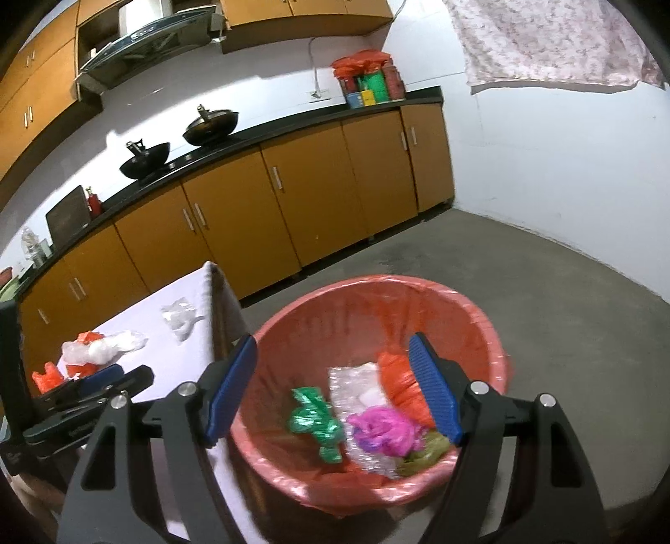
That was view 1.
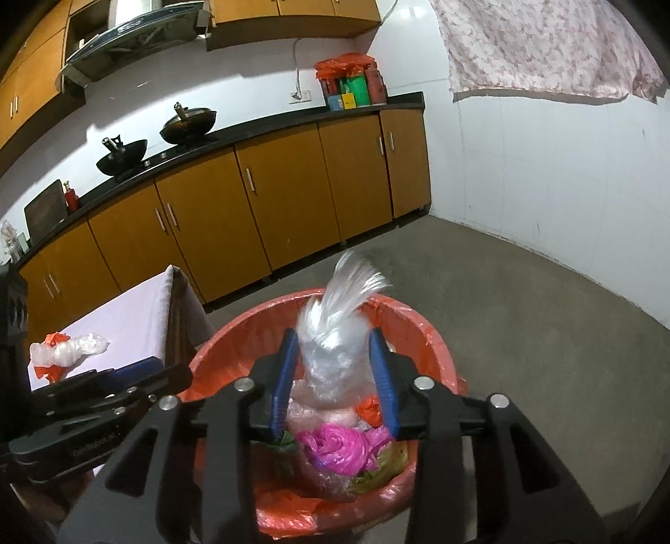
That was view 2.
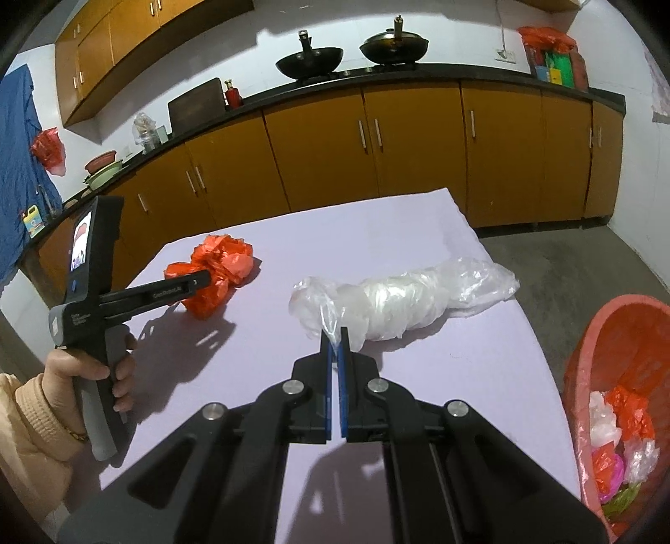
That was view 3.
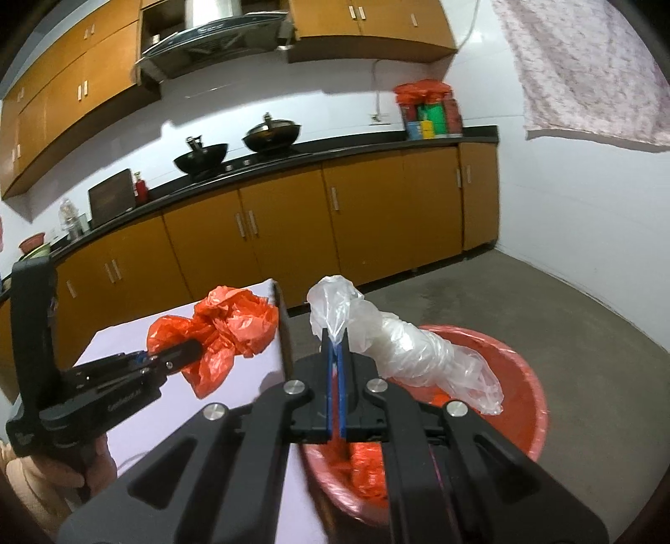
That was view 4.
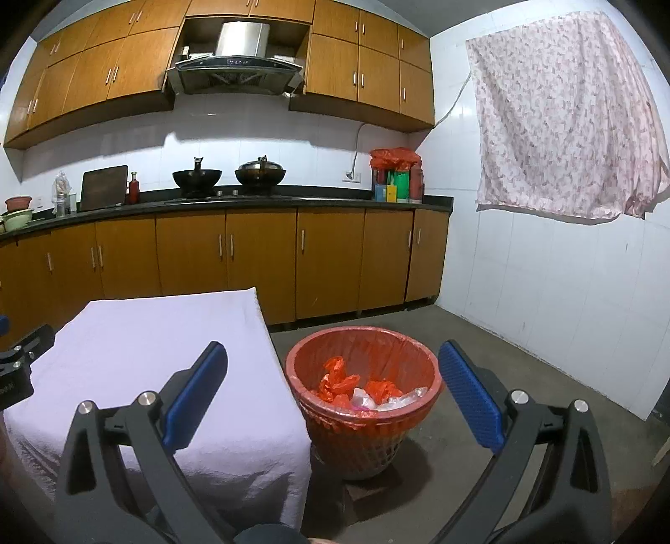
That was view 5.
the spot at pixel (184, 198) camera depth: 123.5 cm
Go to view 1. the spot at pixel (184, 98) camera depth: 112.4 cm
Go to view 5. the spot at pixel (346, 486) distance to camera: 40.3 cm
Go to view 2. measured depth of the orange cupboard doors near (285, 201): 116.6 cm
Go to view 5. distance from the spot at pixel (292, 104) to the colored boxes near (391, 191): 99.3 cm
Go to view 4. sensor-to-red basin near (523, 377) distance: 22.7 cm
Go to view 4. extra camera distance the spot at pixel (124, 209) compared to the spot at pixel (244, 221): 17.5 cm
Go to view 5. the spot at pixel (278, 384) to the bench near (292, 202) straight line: 108.6 cm
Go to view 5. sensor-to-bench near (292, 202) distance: 128.5 cm
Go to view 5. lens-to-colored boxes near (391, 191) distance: 187.6 cm
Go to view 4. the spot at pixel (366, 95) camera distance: 145.8 cm
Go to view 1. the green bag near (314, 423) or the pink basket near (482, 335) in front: The pink basket
